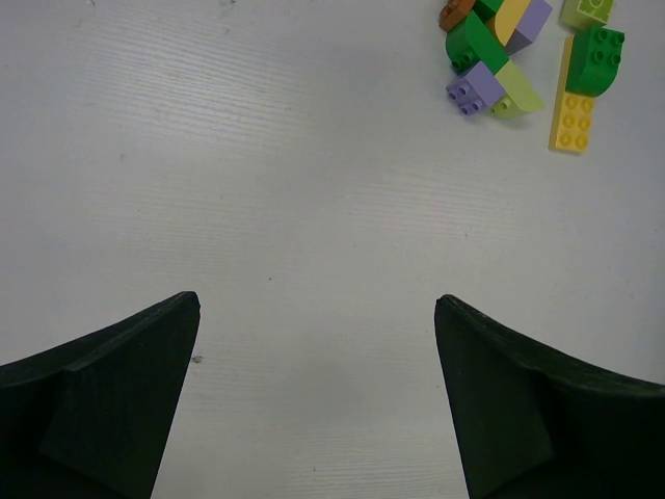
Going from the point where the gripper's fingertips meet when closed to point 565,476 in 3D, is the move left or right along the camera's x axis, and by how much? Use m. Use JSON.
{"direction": "right", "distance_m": 0.046}

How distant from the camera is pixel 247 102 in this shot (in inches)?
12.03

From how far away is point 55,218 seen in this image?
0.29 m

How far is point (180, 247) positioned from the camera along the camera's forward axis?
1.013 feet

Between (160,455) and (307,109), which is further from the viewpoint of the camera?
(307,109)

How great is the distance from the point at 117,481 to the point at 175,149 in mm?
252

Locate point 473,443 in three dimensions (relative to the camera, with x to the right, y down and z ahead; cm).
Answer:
(3.9, 5.0, 10.8)

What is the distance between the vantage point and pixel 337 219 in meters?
0.33

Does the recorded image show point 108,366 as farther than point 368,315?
No

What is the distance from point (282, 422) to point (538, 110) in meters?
0.33

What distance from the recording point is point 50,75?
279mm

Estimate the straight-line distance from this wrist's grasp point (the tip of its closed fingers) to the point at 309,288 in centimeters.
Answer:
18.3

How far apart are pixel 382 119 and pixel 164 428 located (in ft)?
0.91

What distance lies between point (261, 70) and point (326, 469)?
335mm

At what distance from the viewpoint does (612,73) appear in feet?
1.08

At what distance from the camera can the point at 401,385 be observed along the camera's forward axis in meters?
0.36

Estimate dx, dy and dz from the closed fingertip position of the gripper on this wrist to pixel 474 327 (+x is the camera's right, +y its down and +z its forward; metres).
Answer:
(0.044, 0.002, -0.042)

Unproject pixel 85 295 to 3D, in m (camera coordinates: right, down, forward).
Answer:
(-0.181, 0.030, 0.300)

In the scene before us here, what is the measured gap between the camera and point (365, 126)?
1.066 feet

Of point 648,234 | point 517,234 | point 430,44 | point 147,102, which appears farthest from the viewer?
point 648,234

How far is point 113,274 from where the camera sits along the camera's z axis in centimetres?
30.2

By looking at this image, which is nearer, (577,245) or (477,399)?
(477,399)

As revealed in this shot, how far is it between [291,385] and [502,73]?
0.30m

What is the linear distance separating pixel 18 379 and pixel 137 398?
0.04 meters

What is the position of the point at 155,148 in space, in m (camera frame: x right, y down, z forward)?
(-0.127, -0.079, 0.297)

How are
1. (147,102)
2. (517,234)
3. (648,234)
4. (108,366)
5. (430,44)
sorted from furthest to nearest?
(648,234)
(517,234)
(430,44)
(147,102)
(108,366)

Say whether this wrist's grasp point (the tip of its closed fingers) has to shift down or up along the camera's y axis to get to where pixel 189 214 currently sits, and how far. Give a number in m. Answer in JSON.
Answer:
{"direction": "up", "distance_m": 0.048}
